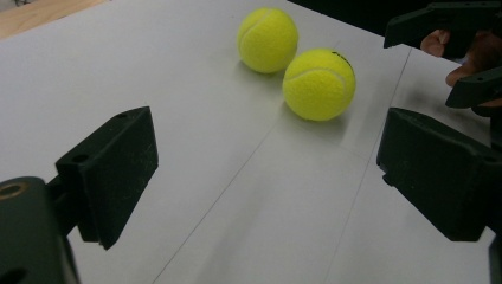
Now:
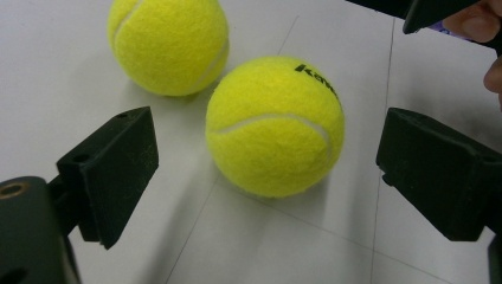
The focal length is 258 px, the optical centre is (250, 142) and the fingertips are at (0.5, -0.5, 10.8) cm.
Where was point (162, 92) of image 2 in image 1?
[259, 68]
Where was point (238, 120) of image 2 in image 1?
[302, 71]
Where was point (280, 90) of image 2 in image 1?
[323, 59]
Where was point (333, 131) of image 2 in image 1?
[347, 81]
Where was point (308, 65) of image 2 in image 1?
[338, 52]
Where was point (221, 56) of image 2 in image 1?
[294, 51]
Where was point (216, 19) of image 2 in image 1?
[293, 32]
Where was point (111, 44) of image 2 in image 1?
[239, 40]
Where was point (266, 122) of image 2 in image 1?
[316, 71]
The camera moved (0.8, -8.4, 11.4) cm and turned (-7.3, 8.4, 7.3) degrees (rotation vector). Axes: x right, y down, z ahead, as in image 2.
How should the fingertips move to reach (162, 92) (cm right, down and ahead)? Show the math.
Same point in image 1: (259, 68)
Lens distortion: small
Corrected for the turn = (259, 68) rotated by (7.3, -8.4, -7.3) degrees = (208, 32)
Parallax in y = 32 − 92 = -60 px
Pixels from centre = 32 − 142 = -110 px
Depth = (focal length × move down − pixels from centre × move ahead) / parallax = (258 × (-8.4) − (-110) × 11.4) / (-60) = (-2167.2 − (-1254)) / (-60) = -913.2 / (-60) = 15.2 cm
Right of the camera = (x − centre x) × depth / focal length = (162 − 250) × 15.2 / 258 = -5.2 cm
Down from the camera = (y − centre y) × depth / focal length = (92 − 142) × 15.2 / 258 = -2.9 cm
Offset = (right, down, depth) − fingertips = (-5.2, -2.9, 15.2) − (0.5, -0.5, 10.8) = (-5.7, -2.4, 4.4) cm
Would the fingertips close on that exact spot? no
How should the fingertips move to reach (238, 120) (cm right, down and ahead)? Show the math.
Same point in image 1: (302, 71)
Lens distortion: small
Corrected for the turn = (302, 71) rotated by (7.3, -8.4, -7.3) degrees = (253, 32)
Parallax in y = 32 − 120 = -88 px
Pixels from centre = 32 − 142 = -110 px
Depth = (focal length × move down − pixels from centre × move ahead) / parallax = (258 × (-8.4) − (-110) × 11.4) / (-88) = (-2167.2 − (-1254)) / (-88) = -913.2 / (-88) = 10.4 cm
Right of the camera = (x − centre x) × depth / focal length = (238 − 250) × 10.4 / 258 = -0.5 cm
Down from the camera = (y − centre y) × depth / focal length = (120 − 142) × 10.4 / 258 = -0.9 cm
Offset = (right, down, depth) − fingertips = (-0.5, -0.9, 10.4) − (0.5, -0.5, 10.8) = (-1.0, -0.4, -0.4) cm
Would the fingertips close on that exact spot? yes
